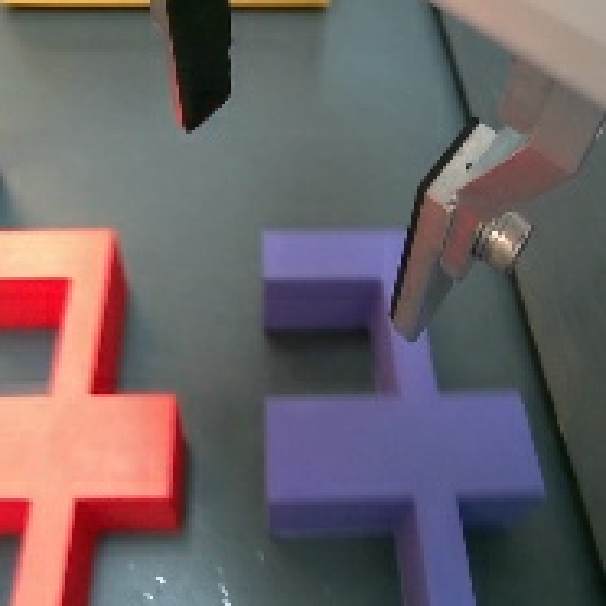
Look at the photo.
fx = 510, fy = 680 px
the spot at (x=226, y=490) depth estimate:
20.8cm.
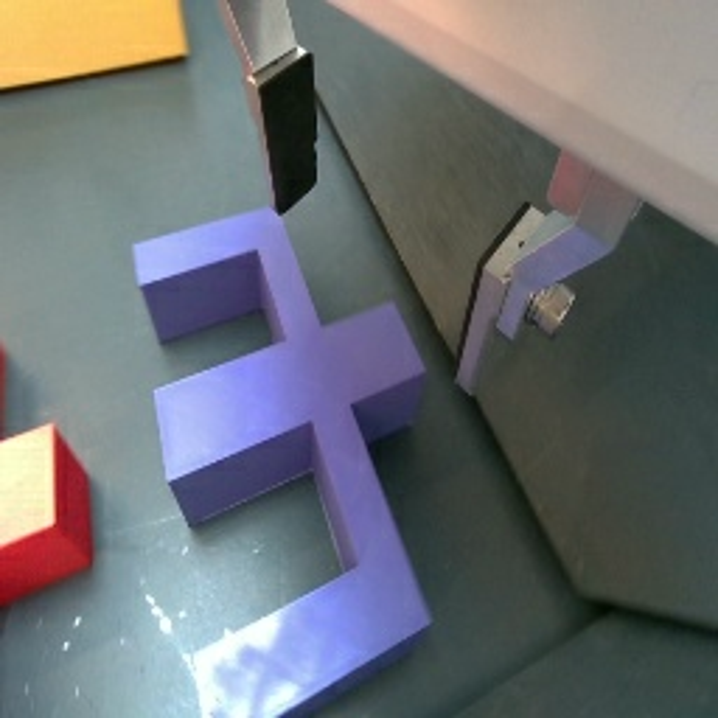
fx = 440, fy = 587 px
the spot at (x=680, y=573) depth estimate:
14.2cm.
